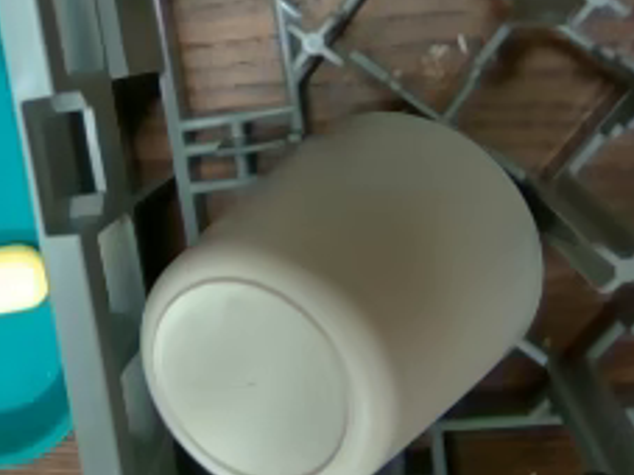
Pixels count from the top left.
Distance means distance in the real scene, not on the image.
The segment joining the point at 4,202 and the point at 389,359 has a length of 0.17 m.
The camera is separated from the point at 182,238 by 0.28 m.
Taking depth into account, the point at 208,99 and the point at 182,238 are 0.04 m apart.
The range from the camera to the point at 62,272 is 0.19 m.
